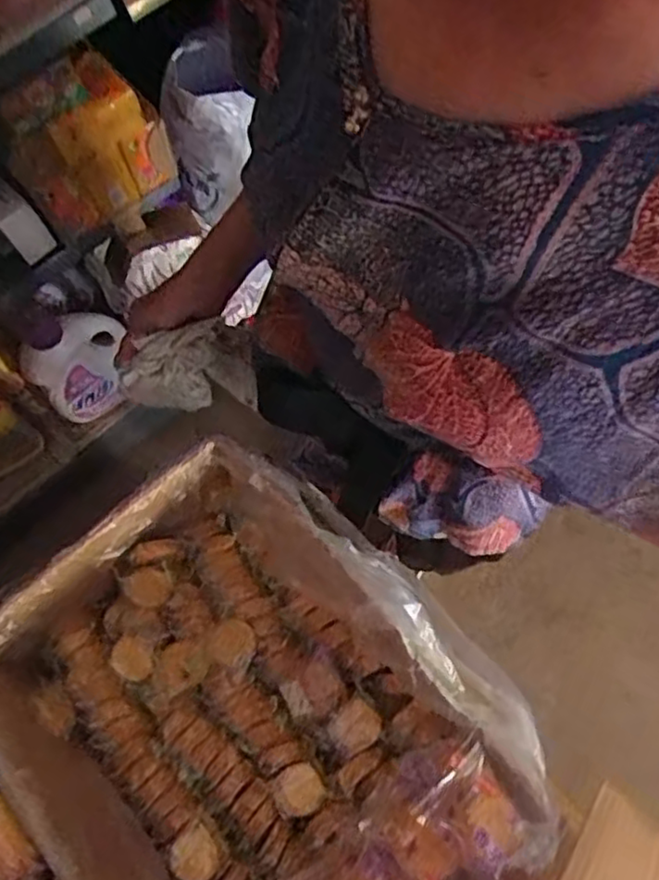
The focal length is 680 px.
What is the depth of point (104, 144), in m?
0.933
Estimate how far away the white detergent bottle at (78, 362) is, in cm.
123.9
